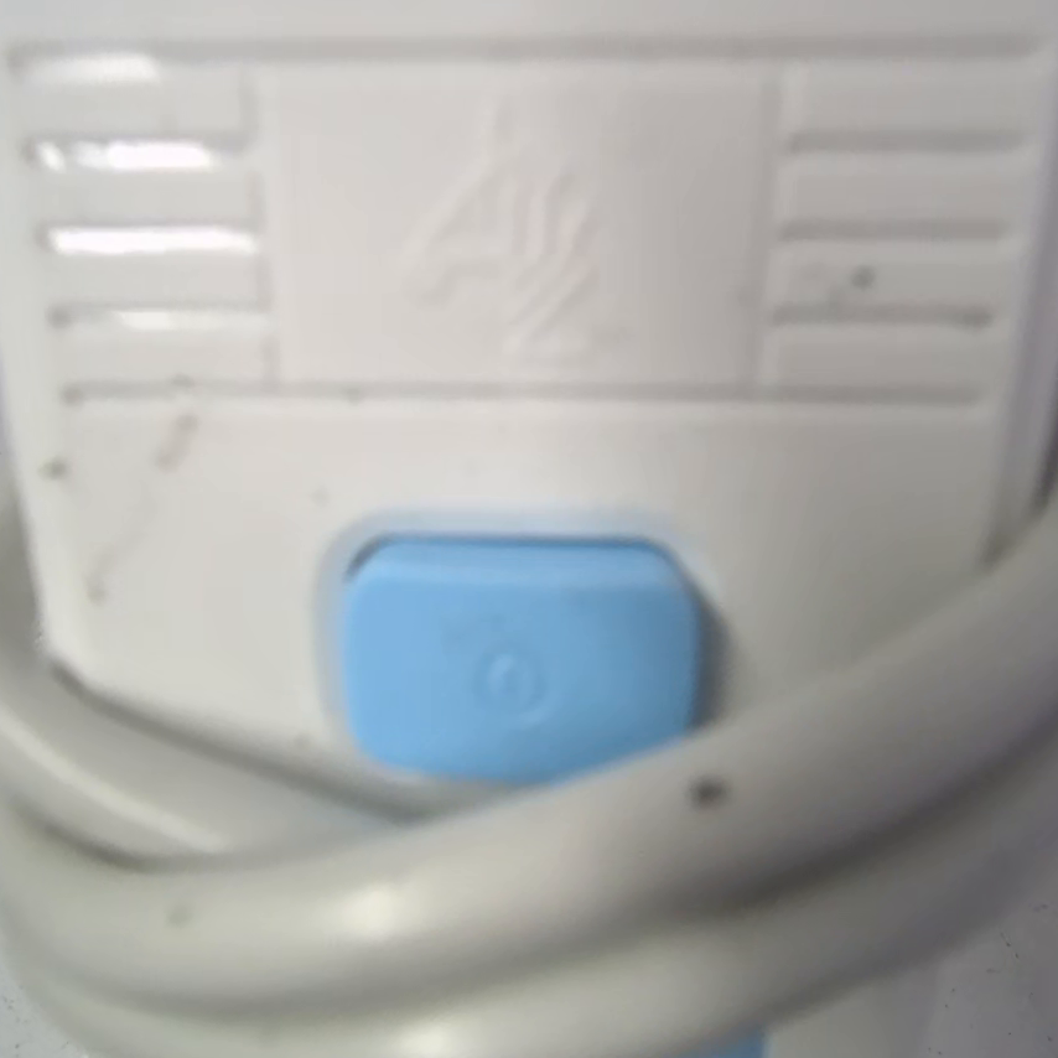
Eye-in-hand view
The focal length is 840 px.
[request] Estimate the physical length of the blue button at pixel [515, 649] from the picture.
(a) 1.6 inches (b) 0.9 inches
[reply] (b) 0.9 inches
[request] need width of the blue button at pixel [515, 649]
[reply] 0.6 inches
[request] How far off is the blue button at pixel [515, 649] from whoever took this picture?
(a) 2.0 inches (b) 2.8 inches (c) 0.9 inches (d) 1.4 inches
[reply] (a) 2.0 inches
